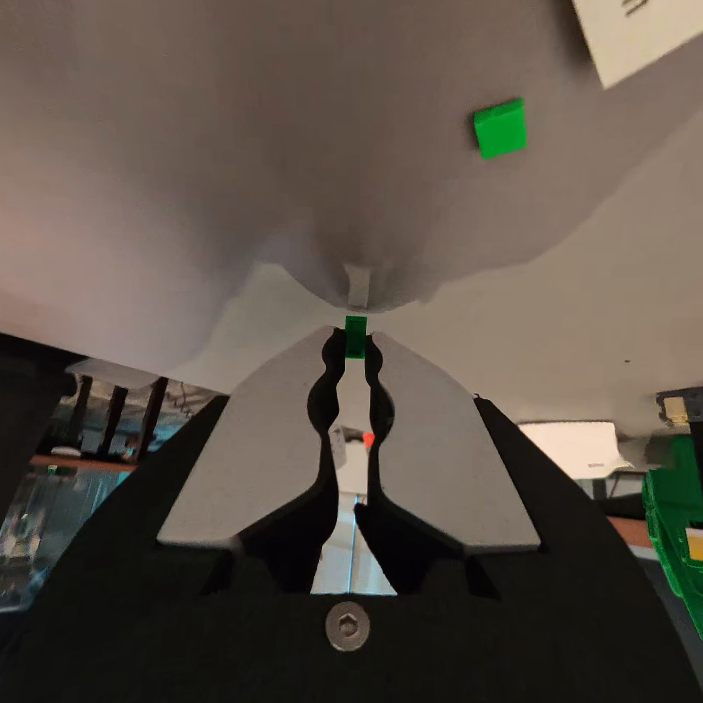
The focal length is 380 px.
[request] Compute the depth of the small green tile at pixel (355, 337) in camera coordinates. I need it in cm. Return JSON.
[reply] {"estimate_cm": 13}
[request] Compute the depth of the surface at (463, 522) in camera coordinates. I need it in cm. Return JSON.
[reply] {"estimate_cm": 7}
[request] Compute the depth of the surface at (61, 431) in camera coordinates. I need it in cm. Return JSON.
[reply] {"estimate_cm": 162}
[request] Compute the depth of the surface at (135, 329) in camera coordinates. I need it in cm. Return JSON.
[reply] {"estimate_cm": 19}
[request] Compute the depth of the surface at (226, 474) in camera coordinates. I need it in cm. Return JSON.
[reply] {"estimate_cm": 7}
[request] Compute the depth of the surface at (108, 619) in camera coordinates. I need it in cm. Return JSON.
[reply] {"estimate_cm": 5}
